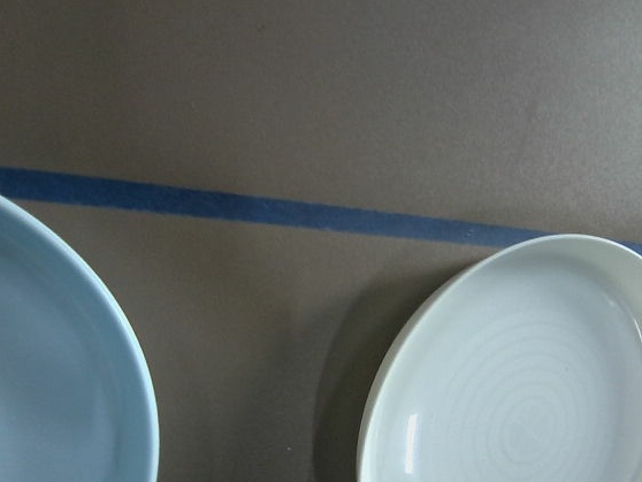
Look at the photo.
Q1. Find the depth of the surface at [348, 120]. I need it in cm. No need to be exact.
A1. 21 centimetres

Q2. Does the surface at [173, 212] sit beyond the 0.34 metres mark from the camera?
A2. no

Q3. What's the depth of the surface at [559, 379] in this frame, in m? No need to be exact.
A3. 0.24 metres

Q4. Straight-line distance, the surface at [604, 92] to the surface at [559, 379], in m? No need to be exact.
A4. 0.13 metres

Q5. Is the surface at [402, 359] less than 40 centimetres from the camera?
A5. yes

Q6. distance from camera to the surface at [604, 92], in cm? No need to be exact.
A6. 25 centimetres

